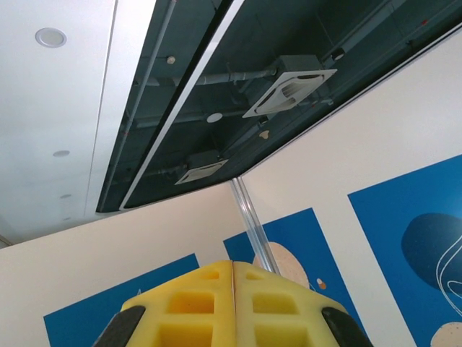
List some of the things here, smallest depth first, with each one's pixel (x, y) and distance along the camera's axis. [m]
blue wall panel: [411, 223], 0.584 m
blue wall panel: [79, 324], 0.697 m
blue wall panel: [300, 233], 0.855 m
silver metal pole: [255, 232], 0.991 m
round recessed ceiling light: [48, 37], 1.462 m
round recessed ceiling light: [60, 153], 2.598 m
ceiling pipe: [146, 122], 3.176 m
ceiling pipe: [246, 76], 3.302 m
white ceiling air conditioner: [290, 88], 3.497 m
round recessed ceiling light: [214, 117], 3.989 m
white ceiling air conditioner: [195, 173], 5.283 m

